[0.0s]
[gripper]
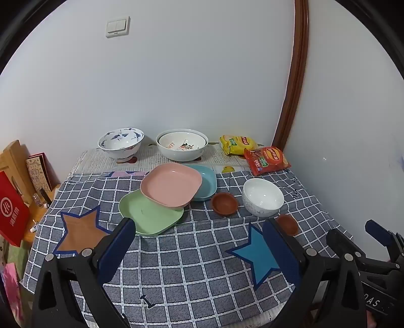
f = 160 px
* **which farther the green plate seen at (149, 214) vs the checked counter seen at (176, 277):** green plate
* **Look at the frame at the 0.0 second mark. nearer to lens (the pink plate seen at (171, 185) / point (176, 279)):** point (176, 279)
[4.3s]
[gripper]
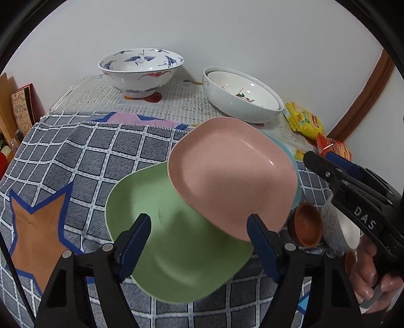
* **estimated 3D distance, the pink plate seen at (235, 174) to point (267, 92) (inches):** 11.6
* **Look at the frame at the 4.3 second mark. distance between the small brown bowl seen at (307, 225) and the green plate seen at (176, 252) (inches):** 8.1
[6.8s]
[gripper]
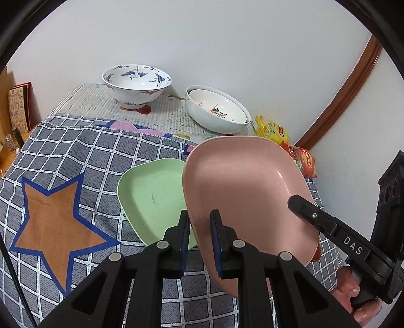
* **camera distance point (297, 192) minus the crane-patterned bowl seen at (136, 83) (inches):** -8.5
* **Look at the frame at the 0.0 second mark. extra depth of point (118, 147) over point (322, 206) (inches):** 5.4
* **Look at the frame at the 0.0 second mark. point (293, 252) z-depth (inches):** 2.6
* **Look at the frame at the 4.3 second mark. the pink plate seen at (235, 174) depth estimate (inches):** 7.1
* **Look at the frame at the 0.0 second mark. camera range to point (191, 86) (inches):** 21.8
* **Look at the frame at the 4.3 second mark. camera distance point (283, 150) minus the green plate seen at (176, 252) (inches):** 4.1
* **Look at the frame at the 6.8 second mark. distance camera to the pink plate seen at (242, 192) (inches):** 6.1
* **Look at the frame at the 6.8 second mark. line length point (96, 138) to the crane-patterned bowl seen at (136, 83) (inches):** 9.4
